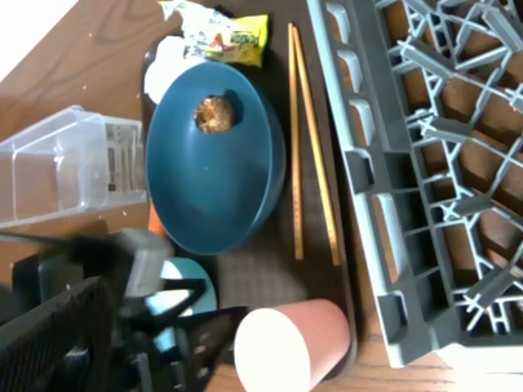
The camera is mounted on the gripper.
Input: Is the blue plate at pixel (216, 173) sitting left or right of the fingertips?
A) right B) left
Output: B) left
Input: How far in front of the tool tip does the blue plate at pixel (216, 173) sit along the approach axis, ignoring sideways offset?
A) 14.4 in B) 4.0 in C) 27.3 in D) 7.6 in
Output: A) 14.4 in
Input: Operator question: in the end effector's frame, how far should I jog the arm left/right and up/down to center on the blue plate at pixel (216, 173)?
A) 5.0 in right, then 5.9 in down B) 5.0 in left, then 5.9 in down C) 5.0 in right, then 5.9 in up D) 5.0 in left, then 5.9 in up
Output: B) 5.0 in left, then 5.9 in down
